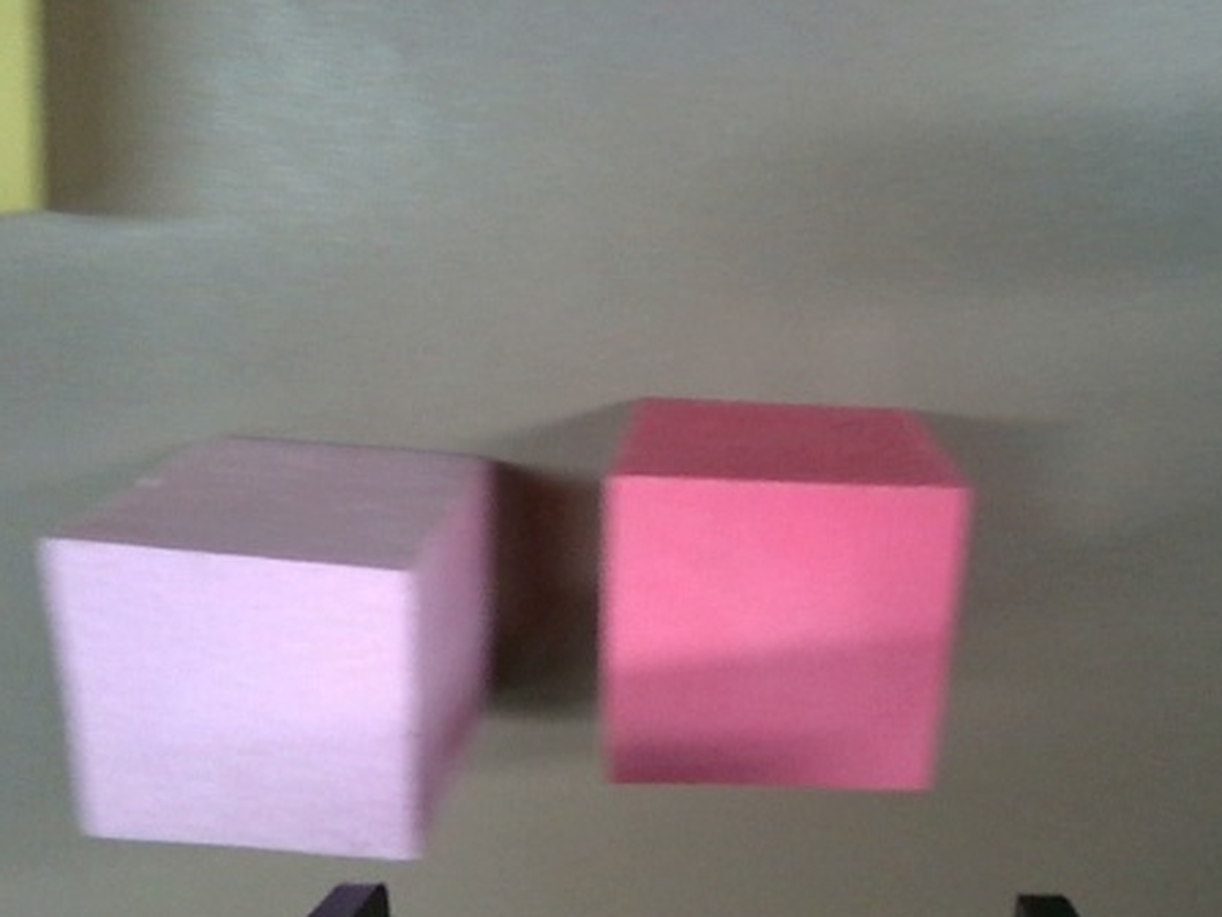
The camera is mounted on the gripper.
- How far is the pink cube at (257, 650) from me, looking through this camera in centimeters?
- 17.9 cm
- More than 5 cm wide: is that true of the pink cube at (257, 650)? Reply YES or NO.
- YES
